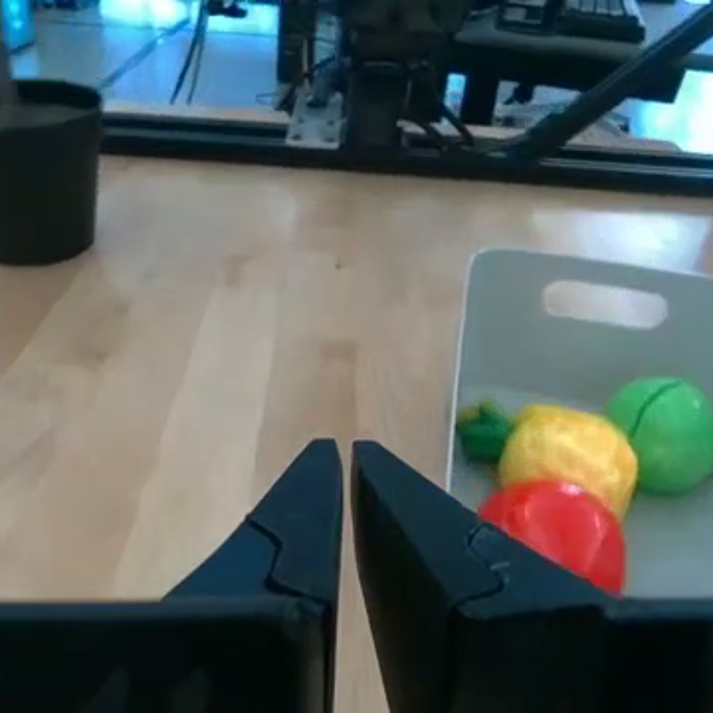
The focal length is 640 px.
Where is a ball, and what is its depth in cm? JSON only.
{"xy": [664, 412], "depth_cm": 27.3}
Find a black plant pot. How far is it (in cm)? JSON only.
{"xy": [16, 155], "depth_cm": 37.5}
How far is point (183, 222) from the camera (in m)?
0.503
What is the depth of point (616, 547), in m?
0.216
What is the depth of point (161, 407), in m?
0.329
